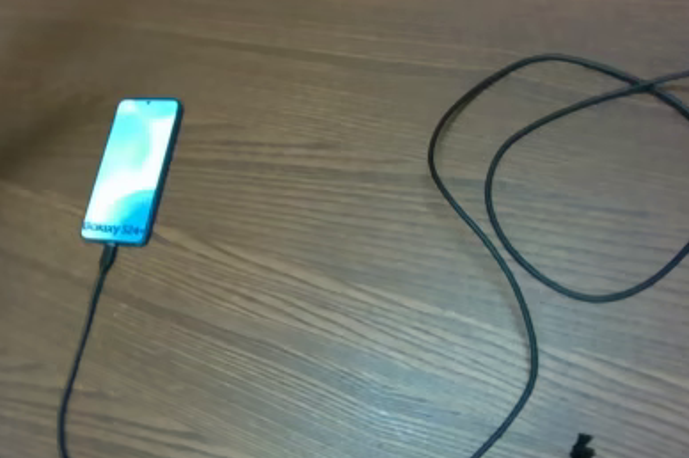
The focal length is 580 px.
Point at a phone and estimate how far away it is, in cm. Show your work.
Position in the image: (148, 116)
Opposite edges: (112, 242), (153, 98)
Size in pixels = √((153 − 112)² + (242 − 98)²) = 150 px
Actual size ≈ 15.8 cm
Distance from the camera = focal length × actual size / size in pixels = 580 × 15.8 / 150 = 61.1 cm
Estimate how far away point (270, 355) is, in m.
0.495
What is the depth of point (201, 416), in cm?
49.6
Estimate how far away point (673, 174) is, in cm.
44.7
